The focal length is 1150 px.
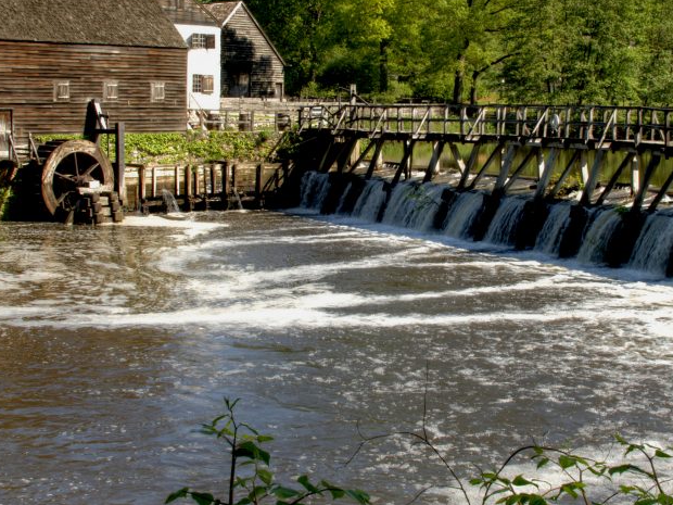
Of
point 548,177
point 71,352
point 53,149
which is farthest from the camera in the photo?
point 53,149

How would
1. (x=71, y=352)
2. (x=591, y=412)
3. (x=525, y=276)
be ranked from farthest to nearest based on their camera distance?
(x=525, y=276)
(x=71, y=352)
(x=591, y=412)

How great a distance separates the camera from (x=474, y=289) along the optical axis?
82.7 ft

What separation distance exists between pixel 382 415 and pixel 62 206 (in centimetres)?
2413

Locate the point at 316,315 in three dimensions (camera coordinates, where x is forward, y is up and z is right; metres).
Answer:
(22.42, -1.21, -0.38)

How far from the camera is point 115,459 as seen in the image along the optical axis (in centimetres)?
1385

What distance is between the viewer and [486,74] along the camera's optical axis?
184 feet

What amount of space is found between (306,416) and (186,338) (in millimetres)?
5464

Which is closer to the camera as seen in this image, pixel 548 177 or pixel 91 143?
pixel 548 177

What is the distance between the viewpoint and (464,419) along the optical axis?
15.5 m

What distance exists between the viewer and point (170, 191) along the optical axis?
135ft

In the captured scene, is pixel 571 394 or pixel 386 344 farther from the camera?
pixel 386 344

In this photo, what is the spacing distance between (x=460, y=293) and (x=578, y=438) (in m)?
10.4

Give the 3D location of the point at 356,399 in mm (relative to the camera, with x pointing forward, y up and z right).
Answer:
(16470, -2072, 291)

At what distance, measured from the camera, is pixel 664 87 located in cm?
4887

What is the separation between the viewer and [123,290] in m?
25.4

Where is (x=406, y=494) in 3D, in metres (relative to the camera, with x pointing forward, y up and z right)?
(12.52, -2.60, 0.76)

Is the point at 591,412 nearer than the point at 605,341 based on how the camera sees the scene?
Yes

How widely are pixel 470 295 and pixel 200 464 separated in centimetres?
1177

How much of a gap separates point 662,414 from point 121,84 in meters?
30.4

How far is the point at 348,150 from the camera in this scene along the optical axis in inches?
1693

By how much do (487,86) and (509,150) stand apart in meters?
23.2

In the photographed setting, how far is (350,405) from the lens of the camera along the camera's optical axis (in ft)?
52.9
